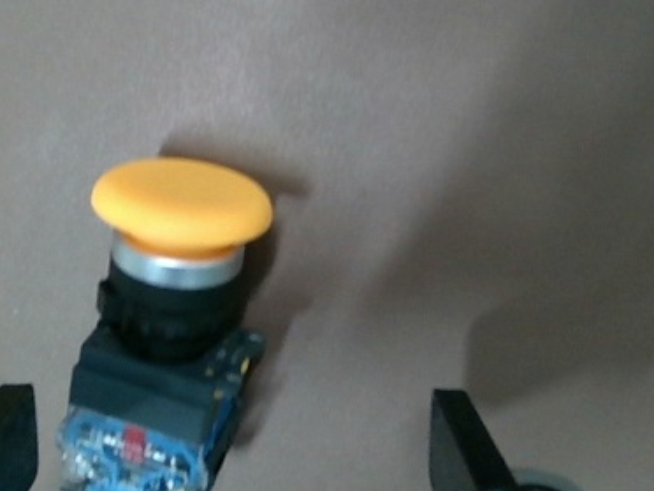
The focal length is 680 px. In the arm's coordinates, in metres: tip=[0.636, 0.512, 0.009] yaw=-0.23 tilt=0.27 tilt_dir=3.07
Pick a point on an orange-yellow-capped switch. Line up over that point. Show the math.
Orange-yellow-capped switch: pixel (164, 324)
Going straight down, the gripper lands at: (239, 405)
Gap right in the picture ≈ -0.004 m
Gap up in the picture ≈ 0.033 m
Picture right, in the arm's axes = (cos(yaw), sin(yaw)) = (cos(-0.23), sin(-0.23)) = (0.974, -0.228)
Picture up, in the arm's axes = (-sin(yaw), cos(yaw)) = (0.228, 0.974)
Move = gap right · picture right + gap up · picture up = -0.004 · (0.974, -0.228) + 0.033 · (0.228, 0.974) = (0.004, 0.033) m
Goal = tip + move = (0.636, 0.512) + (0.004, 0.033) = (0.640, 0.545) m
Distance to move = √(0.004² + 0.033²) = 0.033 m
Lined up before the move (within 0.02 m)? 0.033 ≥ 0.02, so no
